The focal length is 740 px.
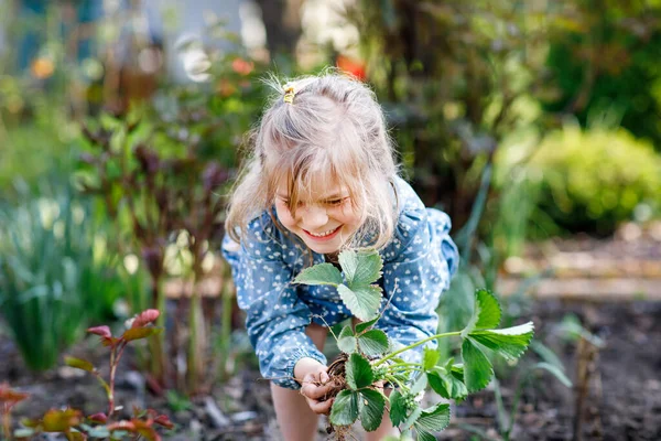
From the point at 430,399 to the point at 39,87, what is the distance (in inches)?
346

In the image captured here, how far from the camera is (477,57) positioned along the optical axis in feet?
10.2

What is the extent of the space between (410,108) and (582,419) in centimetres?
131

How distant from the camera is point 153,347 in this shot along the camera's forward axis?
2205 millimetres

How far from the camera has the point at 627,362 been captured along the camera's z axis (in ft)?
8.87

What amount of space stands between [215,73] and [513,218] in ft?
5.84

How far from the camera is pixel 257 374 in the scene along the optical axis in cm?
252

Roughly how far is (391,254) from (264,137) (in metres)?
0.37

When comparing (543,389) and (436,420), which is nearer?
(436,420)

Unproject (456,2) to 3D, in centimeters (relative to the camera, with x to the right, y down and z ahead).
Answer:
(49, -85, 291)

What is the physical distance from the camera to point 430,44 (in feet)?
10.2

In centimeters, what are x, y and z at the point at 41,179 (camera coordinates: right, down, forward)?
(-143, -20, 366)

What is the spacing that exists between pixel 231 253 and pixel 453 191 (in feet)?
5.11

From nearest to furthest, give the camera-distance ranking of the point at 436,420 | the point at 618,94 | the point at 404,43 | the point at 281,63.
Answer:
the point at 436,420 < the point at 281,63 < the point at 404,43 < the point at 618,94

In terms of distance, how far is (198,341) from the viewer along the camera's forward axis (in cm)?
228

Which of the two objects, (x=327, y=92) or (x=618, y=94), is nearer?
(x=327, y=92)

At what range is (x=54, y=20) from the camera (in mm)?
5766

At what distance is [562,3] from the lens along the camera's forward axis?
2969 mm

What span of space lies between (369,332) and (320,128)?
1.36ft

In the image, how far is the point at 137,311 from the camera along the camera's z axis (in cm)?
230

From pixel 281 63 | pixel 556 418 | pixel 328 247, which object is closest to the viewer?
pixel 328 247

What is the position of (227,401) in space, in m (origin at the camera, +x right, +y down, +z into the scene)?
(-0.31, 0.54, 2.20)

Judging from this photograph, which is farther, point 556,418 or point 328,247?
point 556,418
